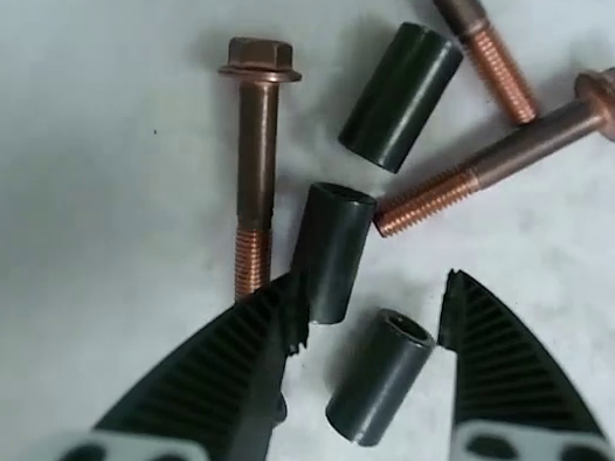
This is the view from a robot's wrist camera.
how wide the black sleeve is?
~1.6 cm
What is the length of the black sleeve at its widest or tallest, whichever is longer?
~3.5 cm
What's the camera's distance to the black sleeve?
~13.4 cm
